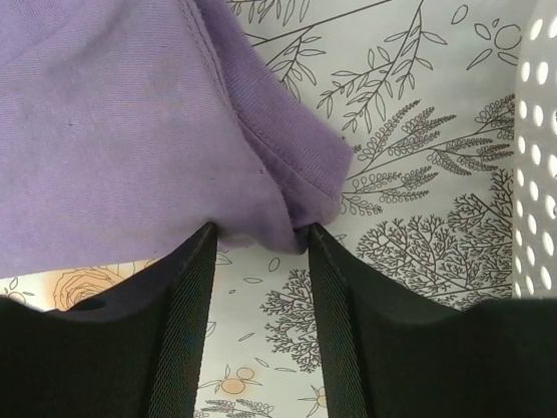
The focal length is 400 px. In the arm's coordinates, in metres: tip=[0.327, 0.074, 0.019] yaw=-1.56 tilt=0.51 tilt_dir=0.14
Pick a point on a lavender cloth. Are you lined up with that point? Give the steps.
Lavender cloth: pixel (109, 127)
Going straight down, the gripper lands at: (262, 224)
Error right in the image ≈ -0.057 m
Error up in the image ≈ 0.039 m
Image right, in the arm's axes = (cos(yaw), sin(yaw)) = (cos(-1.56), sin(-1.56)) = (0.011, -1.000)
Image up, in the arm's axes = (-sin(yaw), cos(yaw)) = (1.000, 0.011)
Move = error right · image right + error up · image up = -0.057 · (0.011, -1.000) + 0.039 · (1.000, 0.011) = (0.038, 0.057) m
Target = tip + move = (0.327, 0.074) + (0.038, 0.057) = (0.365, 0.131) m
Distance to move = √(0.038² + 0.057²) = 0.069 m
Lined up (within 0.02 m)? 0.069 ≥ 0.02, so no
